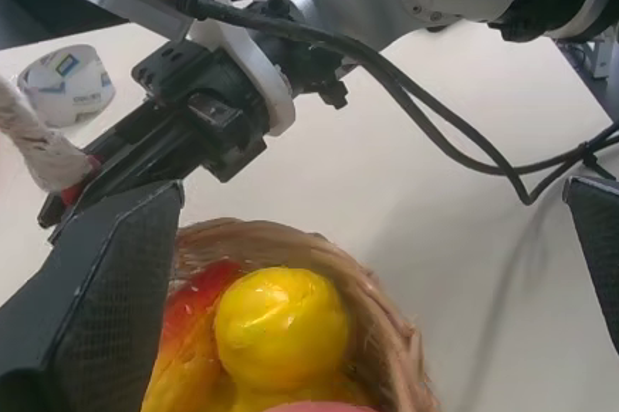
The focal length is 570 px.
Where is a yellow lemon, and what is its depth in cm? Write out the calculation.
Position in the image: (280, 326)
Edge pixels: (215, 329), (348, 329)
Size in pixels = 348 - 215 = 133 px
True size ≈ 6.2 cm
Depth = focal length * true size / size in pixels = 570 * 6.2 / 133 = 26.6 cm
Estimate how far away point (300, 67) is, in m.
0.27
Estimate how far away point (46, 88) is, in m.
0.63
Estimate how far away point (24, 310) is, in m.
0.06
